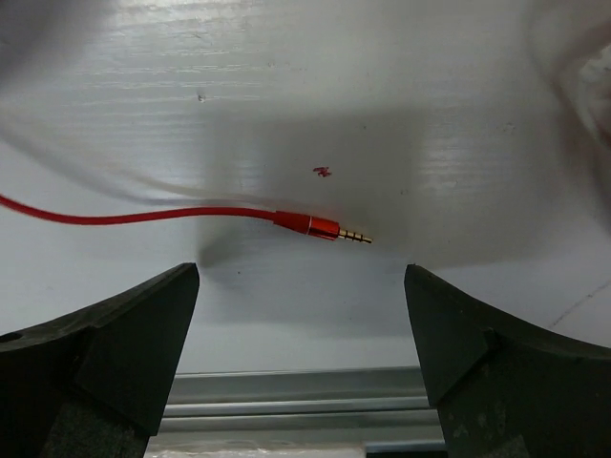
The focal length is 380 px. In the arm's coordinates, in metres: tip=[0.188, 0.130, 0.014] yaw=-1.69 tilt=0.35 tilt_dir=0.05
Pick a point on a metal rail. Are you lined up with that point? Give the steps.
Metal rail: pixel (297, 391)
Going straight down, the gripper lands at: (300, 264)
Error right in the image: about -0.003 m
Error up in the image: about -0.087 m
Image right, in the arm's axes = (cos(yaw), sin(yaw)) = (cos(-1.69), sin(-1.69)) = (-0.119, -0.993)
Image up, in the arm's axes = (-sin(yaw), cos(yaw)) = (0.993, -0.119)
Move = error right * image right + error up * image up = -0.003 * (-0.119, -0.993) + (-0.087) * (0.993, -0.119) = (-0.086, 0.013) m
Goal = tip + move = (0.188, 0.130) + (-0.086, 0.013) = (0.102, 0.143) m
Distance to move = sqrt((-0.086)^2 + 0.013^2) = 0.087 m
Lined up (within 0.02 m)? 0.087 >= 0.02, so no
